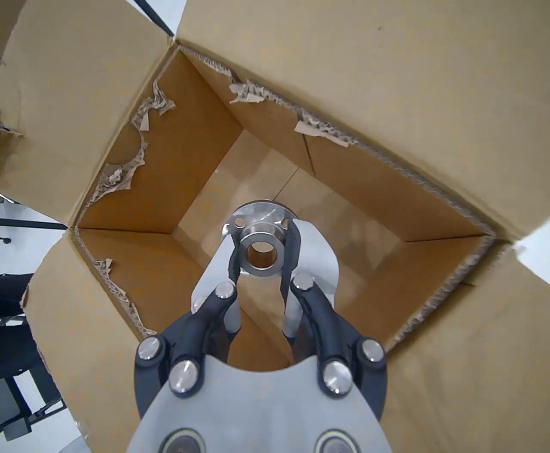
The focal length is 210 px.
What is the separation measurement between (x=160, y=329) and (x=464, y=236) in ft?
0.864

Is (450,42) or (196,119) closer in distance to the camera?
(450,42)

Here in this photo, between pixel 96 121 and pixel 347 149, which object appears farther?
pixel 96 121

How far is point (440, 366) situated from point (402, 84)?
0.167 meters

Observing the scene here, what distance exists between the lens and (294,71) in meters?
0.144

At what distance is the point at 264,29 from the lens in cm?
15.2

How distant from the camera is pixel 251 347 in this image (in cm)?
26.2

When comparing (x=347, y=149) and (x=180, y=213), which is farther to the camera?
(x=180, y=213)

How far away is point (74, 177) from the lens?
0.209 m

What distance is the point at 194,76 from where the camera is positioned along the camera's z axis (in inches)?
8.53

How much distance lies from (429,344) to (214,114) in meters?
0.312

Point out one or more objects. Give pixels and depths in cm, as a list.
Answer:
- metal flange [260, 217]: 14.1 cm

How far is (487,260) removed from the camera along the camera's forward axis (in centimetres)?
11.2

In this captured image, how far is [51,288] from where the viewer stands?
0.670 feet

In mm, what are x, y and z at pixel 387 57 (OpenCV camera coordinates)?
(71, -103, 121)

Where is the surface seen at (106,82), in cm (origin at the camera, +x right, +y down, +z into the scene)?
(-15.7, -13.4, 18.3)

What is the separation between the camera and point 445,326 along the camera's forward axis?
11.6cm

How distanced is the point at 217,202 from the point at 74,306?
0.212m
